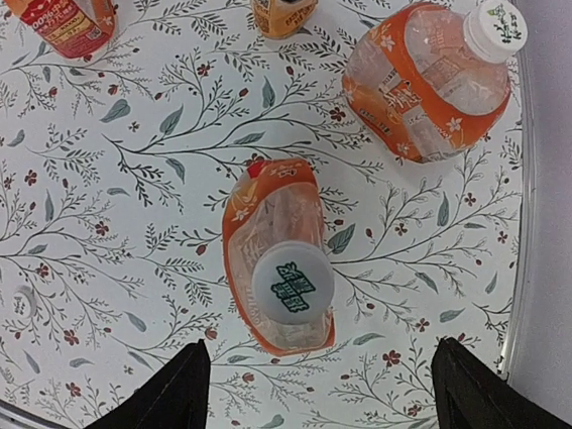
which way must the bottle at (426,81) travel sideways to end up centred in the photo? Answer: left
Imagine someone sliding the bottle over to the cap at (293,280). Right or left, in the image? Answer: left
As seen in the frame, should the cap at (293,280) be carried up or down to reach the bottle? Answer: up
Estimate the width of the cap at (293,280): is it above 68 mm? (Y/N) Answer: N
